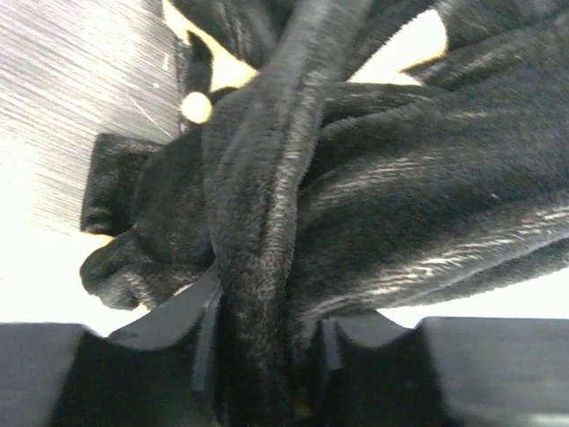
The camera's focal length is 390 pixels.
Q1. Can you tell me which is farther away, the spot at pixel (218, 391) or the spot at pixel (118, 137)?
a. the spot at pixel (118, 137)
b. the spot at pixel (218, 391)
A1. a. the spot at pixel (118, 137)

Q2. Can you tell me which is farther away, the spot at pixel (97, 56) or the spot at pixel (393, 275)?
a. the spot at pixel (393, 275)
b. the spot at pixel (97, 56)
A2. b. the spot at pixel (97, 56)

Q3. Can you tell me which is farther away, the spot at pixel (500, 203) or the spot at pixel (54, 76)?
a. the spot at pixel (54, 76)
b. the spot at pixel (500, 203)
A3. a. the spot at pixel (54, 76)

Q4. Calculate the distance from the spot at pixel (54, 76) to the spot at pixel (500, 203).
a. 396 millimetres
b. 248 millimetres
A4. b. 248 millimetres

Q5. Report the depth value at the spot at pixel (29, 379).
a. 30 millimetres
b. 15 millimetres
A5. a. 30 millimetres

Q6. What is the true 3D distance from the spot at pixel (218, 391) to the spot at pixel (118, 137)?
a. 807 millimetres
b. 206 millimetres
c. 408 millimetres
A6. b. 206 millimetres

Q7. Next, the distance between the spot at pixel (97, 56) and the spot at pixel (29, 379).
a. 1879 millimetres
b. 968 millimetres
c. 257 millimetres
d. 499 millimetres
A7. c. 257 millimetres

